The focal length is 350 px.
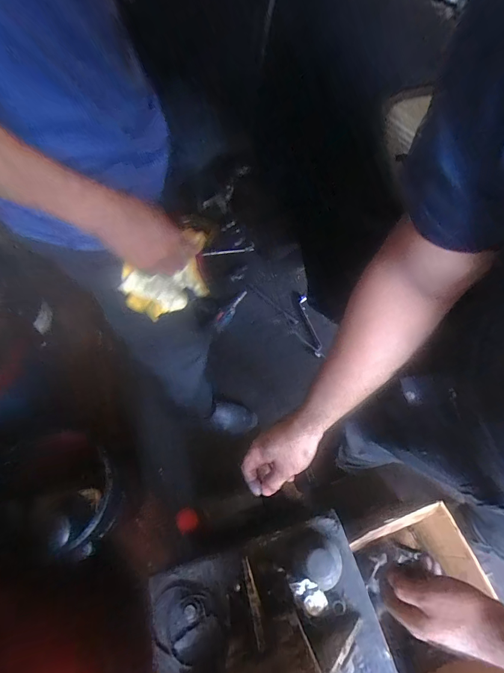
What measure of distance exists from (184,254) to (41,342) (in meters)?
1.041

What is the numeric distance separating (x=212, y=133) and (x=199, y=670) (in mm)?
763

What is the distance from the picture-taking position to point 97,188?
39.2 centimetres

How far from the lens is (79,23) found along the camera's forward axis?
0.223 meters

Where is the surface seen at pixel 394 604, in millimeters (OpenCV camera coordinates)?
(157, 293, 379)

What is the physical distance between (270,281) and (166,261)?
1017 millimetres

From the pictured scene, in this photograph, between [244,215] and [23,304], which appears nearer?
[244,215]

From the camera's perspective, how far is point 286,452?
43.3 centimetres

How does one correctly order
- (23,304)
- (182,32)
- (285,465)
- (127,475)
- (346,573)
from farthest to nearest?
(23,304) → (127,475) → (346,573) → (285,465) → (182,32)

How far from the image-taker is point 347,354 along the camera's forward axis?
38.8 cm

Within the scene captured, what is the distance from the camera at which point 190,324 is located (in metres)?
1.343

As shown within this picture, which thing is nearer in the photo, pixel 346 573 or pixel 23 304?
pixel 346 573

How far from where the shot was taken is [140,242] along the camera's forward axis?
42.6 cm

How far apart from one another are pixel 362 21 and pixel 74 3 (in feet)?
1.469

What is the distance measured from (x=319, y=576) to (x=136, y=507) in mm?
706

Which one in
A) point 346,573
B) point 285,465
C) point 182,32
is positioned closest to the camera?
point 182,32

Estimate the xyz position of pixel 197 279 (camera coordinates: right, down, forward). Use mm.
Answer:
(-87, -92, 555)

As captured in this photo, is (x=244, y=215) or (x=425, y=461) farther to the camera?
(x=244, y=215)

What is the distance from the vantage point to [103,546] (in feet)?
3.206

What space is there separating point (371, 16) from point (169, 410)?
1.111 metres

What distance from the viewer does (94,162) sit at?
43.2 centimetres

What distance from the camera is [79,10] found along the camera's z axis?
0.207 m

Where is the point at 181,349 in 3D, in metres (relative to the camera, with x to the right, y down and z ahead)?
(-0.269, 0.049, 1.321)
